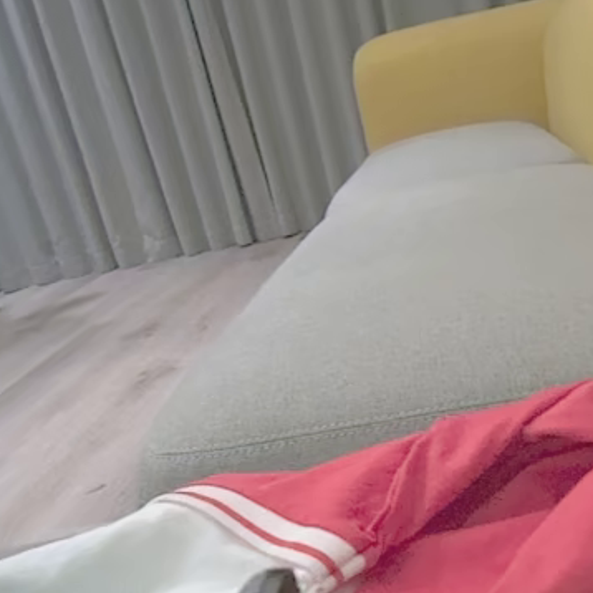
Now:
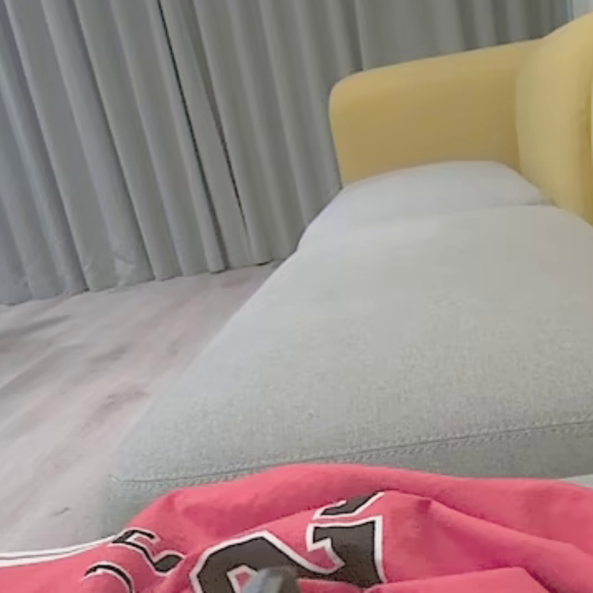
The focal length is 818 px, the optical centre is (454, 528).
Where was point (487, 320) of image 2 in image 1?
[524, 280]
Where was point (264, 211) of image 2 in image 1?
[290, 183]
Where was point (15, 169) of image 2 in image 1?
[42, 148]
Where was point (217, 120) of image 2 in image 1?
[241, 90]
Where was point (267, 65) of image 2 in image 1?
[289, 31]
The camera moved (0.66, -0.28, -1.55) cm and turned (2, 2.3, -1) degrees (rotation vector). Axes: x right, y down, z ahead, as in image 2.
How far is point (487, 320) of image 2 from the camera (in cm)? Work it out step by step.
Same point in image 1: (524, 280)
Lens distortion: small
Without the rotation = (524, 280) rotated by (-2, -2.3, 1) degrees = (495, 312)
Parallax in x = 495 − 487 = 8 px, too small to triangulate
Depth ≈ 74.6 cm
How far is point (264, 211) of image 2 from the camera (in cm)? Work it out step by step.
Same point in image 1: (290, 183)
Lens distortion: small
Without the rotation = (290, 183) rotated by (-2, -2.3, 1) degrees = (264, 210)
Parallax in y = 210 − 211 = -1 px, too small to triangulate
Depth ≈ 338.7 cm
